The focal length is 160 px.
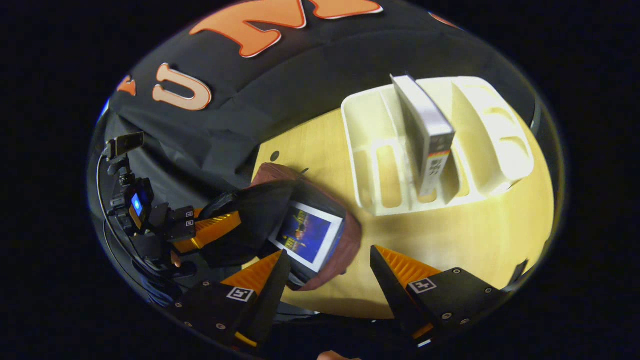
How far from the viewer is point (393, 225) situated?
1.062ft

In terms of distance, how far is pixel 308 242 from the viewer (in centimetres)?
38.2

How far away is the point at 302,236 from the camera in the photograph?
395mm

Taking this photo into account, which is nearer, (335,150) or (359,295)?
(359,295)

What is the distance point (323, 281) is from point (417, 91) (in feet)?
1.493

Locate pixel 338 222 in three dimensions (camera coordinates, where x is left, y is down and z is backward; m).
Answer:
(-0.040, 0.097, -0.357)

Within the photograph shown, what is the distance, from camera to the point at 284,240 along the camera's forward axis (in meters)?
0.421

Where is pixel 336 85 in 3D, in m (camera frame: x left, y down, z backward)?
(-0.047, -0.339, -0.397)

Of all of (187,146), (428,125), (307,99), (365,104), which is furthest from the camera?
(187,146)

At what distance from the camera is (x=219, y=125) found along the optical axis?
1.845 feet

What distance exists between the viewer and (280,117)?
546 mm

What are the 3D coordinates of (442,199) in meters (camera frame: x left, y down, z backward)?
(-0.264, 0.035, -0.278)

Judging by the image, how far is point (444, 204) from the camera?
0.272 metres

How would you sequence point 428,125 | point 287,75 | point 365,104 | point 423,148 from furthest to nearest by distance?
point 287,75 → point 365,104 → point 423,148 → point 428,125

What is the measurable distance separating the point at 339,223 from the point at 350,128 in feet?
0.764

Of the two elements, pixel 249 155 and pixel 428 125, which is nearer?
pixel 428 125

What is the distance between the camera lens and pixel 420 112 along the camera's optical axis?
0.454ft

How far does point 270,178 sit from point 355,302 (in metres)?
0.450

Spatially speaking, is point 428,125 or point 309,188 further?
point 309,188

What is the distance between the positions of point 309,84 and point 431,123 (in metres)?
0.396

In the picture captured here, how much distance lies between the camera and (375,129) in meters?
0.358

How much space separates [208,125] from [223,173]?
289 mm

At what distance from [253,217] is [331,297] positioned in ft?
1.044
